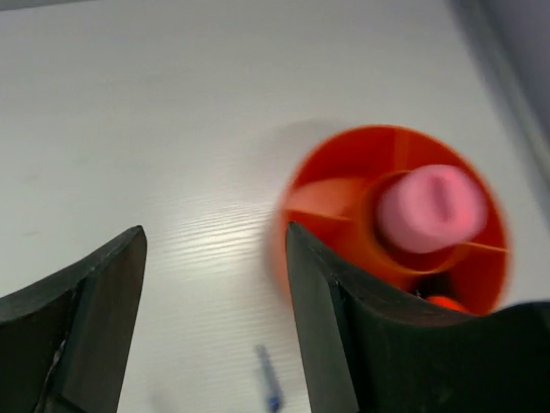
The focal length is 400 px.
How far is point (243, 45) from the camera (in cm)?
40.4
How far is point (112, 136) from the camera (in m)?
0.367
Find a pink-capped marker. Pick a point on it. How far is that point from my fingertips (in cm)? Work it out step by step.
Where the fingertips would meet: at (215, 234), depth ≈ 14.9 cm
Pink-capped marker: at (434, 209), depth ≈ 20.4 cm
Ahead = object depth - fingertip depth = 20.4 - 14.9 = 5.5 cm
Right of the fingertips ≈ 11.1 cm
Down from the fingertips ≈ -0.5 cm
Distance = sqrt(ahead^2 + right^2 + down^2) = sqrt(5.5^2 + 11.1^2 + (-0.5)^2) = 12.4 cm
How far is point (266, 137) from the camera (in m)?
0.371
